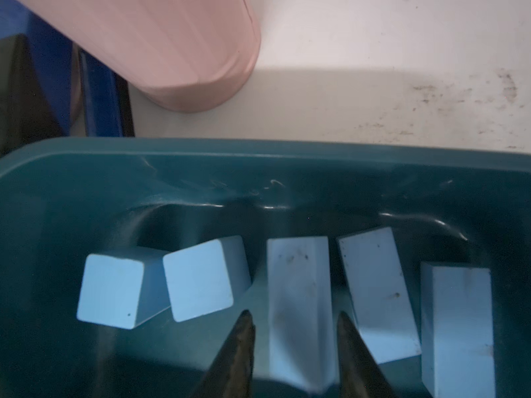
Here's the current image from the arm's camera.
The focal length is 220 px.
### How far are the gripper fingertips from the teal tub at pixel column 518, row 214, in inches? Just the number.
4

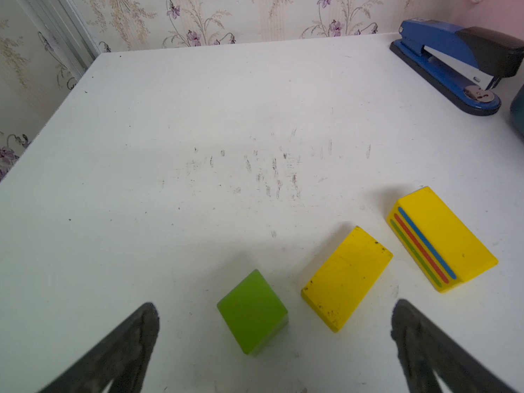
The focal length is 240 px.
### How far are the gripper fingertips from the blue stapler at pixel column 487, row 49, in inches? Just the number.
11

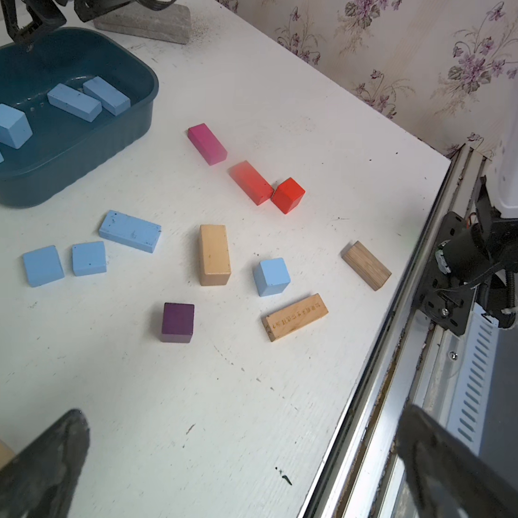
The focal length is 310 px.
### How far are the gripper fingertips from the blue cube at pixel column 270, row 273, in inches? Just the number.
10

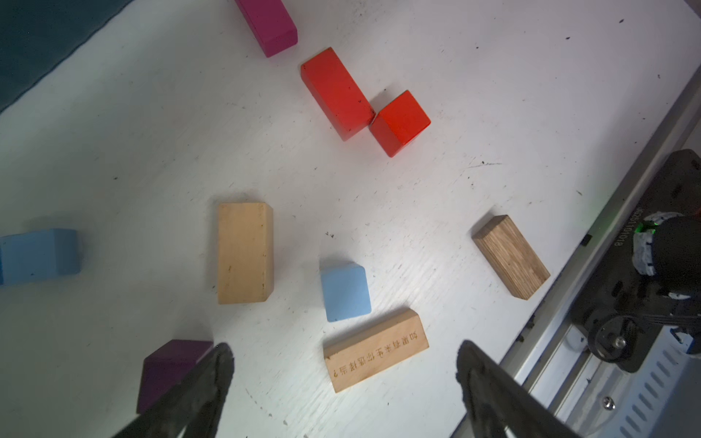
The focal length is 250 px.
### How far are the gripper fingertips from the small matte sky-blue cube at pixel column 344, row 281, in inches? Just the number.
3

